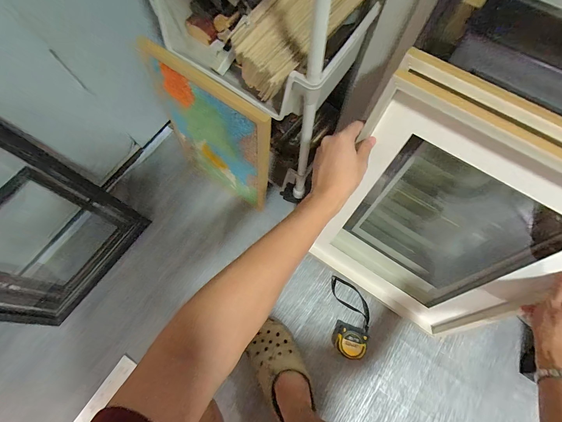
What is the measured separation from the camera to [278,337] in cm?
61.7

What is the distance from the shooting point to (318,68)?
1.072 feet

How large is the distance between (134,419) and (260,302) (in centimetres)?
13.7

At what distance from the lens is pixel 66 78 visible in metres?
0.504

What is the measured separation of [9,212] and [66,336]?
0.349 metres

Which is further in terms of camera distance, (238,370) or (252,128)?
(238,370)

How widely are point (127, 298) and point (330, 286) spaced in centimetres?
57.5

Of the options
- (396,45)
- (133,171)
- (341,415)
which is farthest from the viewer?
(133,171)

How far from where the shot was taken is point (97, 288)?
69.7 centimetres

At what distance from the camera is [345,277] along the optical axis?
698 millimetres

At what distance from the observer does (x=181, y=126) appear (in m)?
0.656

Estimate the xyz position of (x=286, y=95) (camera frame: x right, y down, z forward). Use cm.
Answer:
(0.8, -16.3, 37.8)

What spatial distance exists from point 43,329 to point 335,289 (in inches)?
28.59

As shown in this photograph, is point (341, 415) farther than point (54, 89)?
Yes

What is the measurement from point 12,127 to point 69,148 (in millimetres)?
138

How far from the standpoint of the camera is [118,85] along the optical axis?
63.5cm

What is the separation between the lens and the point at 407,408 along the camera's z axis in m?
0.614

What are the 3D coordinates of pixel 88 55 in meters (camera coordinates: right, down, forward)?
(-0.380, -0.306, 0.527)

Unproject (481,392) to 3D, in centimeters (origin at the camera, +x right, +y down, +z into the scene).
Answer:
(47.1, 42.4, 62.7)

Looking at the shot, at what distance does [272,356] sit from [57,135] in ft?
2.167

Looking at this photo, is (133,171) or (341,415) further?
(133,171)

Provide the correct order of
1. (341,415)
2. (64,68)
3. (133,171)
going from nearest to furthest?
(64,68), (341,415), (133,171)

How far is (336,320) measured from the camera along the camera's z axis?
0.670 m
